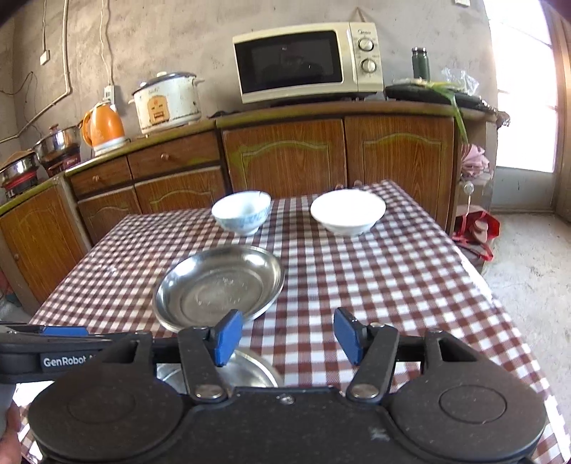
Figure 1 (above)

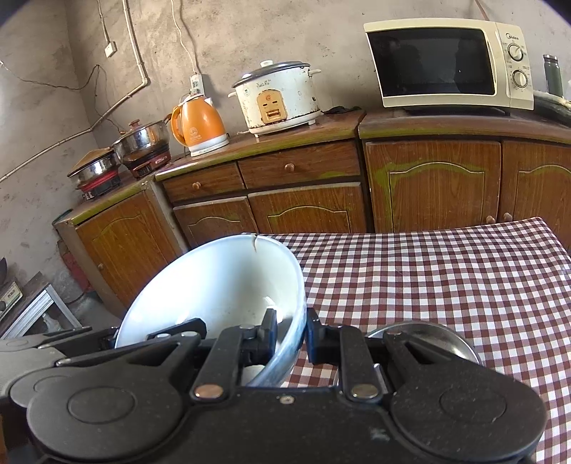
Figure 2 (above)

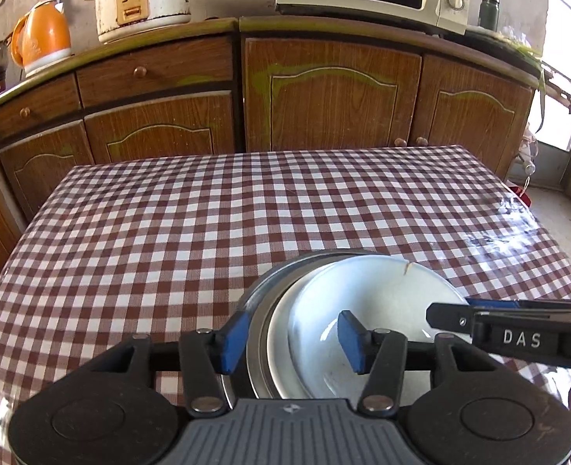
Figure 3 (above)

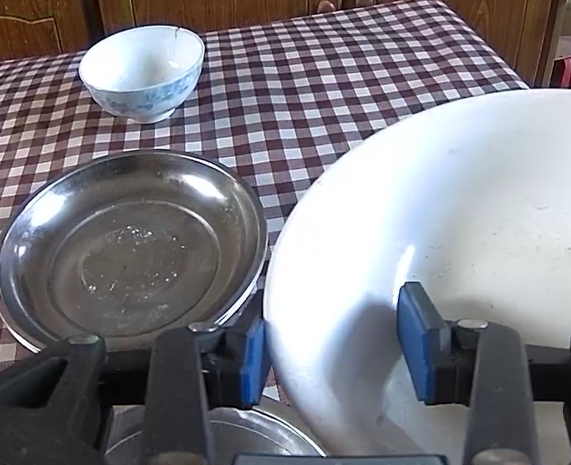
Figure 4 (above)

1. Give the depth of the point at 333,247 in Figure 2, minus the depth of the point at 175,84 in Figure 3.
121 millimetres
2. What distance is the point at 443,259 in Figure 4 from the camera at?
178 millimetres
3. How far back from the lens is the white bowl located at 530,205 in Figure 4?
175 millimetres
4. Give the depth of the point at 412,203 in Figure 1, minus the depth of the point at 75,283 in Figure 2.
-922 millimetres
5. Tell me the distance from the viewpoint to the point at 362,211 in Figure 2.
745 millimetres
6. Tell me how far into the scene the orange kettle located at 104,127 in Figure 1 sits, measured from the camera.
867 millimetres
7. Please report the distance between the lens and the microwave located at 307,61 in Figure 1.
676 millimetres
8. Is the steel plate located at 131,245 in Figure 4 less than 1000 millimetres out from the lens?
yes
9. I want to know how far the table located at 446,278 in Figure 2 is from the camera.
449 millimetres
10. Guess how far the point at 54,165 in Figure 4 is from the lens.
507 millimetres
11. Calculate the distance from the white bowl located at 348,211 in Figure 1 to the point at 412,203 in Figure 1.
179 millimetres
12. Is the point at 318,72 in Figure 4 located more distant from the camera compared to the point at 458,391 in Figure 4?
yes
